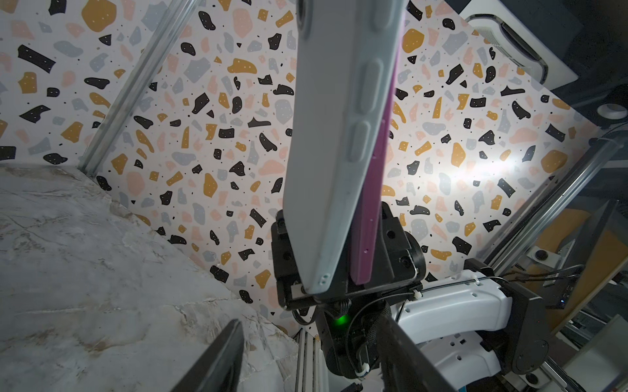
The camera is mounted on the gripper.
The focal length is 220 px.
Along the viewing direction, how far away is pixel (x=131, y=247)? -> 0.475 m
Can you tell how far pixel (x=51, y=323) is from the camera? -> 0.289 m
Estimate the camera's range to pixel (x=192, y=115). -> 0.601 m
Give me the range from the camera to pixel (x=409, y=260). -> 0.158 m
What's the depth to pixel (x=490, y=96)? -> 0.615 m
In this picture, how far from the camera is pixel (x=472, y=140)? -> 0.623 m
